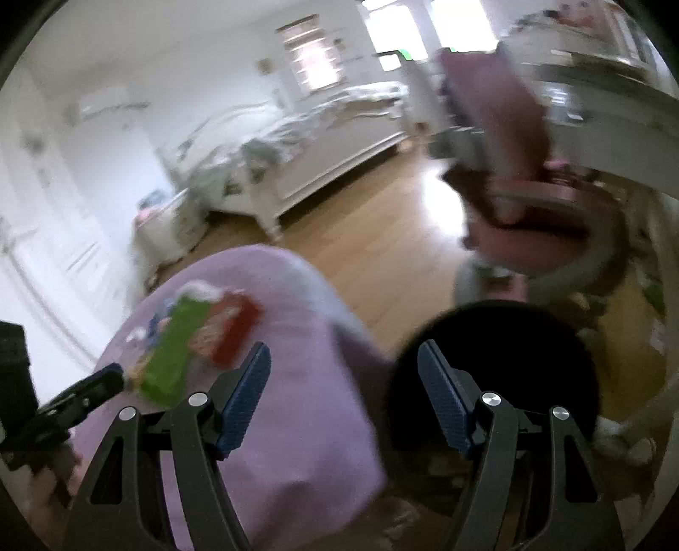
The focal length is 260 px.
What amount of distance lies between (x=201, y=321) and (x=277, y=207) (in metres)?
1.651

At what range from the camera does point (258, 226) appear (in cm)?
224.9

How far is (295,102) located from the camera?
3.613 meters

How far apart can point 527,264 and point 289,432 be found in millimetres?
522

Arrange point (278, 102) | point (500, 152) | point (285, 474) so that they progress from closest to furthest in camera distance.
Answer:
1. point (285, 474)
2. point (500, 152)
3. point (278, 102)

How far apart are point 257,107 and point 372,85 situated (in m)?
2.157

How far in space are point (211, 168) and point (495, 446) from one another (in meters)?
3.004

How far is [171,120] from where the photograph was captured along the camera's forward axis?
100.87 inches

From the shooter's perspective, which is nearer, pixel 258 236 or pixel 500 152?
pixel 500 152

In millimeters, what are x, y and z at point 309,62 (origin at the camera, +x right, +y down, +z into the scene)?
(-499, -3675, 3208)

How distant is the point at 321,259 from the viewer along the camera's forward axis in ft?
4.918

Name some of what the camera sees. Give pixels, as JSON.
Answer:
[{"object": "round bin", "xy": [501, 373]}]

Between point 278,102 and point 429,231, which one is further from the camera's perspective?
point 278,102

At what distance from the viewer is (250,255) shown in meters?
0.429

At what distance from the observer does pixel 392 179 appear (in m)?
2.035

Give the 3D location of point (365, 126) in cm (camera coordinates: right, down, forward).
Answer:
(22.9, -143.4, 207.2)

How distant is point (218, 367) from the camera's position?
0.853ft

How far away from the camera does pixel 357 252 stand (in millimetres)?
1429
